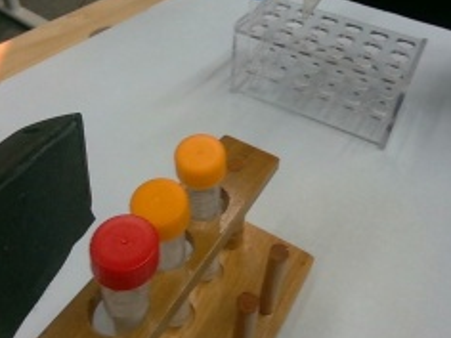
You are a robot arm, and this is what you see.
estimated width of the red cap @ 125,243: 20 mm.
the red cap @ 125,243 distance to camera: 126 mm.
